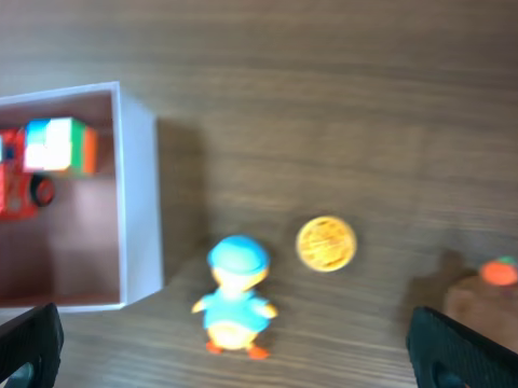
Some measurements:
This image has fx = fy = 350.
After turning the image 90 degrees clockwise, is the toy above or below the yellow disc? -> above
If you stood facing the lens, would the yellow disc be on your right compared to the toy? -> no
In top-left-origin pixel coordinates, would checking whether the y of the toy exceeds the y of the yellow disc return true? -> yes
